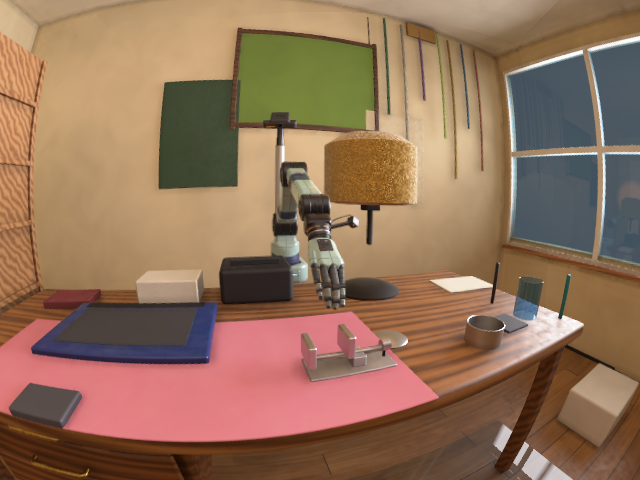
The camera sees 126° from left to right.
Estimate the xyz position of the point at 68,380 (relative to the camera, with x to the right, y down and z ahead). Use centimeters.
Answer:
(-54.3, 30.3, 40.7)

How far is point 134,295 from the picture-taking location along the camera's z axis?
3.223 feet

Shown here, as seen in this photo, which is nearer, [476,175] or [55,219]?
[55,219]

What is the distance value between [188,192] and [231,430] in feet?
5.336

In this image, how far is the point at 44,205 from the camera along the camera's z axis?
1410mm

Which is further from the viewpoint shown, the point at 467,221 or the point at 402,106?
the point at 467,221

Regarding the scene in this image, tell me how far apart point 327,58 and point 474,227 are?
1887 millimetres

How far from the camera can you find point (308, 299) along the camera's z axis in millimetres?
1047

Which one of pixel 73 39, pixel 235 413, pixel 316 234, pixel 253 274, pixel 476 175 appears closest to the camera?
pixel 235 413

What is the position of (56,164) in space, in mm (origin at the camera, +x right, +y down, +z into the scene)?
(-1855, -531, 1400)

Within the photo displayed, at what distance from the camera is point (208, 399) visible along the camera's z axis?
0.460m

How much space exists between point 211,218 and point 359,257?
1.074 metres

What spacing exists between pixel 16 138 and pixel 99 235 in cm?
99.1

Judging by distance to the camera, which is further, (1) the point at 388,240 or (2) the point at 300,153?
(1) the point at 388,240

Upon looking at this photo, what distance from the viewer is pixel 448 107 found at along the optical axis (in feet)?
7.009

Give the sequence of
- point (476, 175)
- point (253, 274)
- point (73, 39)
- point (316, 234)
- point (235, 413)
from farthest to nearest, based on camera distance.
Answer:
point (476, 175), point (73, 39), point (253, 274), point (316, 234), point (235, 413)

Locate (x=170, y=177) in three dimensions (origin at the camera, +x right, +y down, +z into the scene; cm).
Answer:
(-95.6, -40.0, 166.1)

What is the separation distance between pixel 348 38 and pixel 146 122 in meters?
1.571

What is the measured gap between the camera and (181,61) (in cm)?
155.2

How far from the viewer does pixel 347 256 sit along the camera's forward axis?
2.081 metres

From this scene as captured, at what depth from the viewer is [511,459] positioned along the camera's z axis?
2.560 feet

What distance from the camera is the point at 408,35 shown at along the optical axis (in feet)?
6.326

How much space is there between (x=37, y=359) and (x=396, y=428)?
1.497m
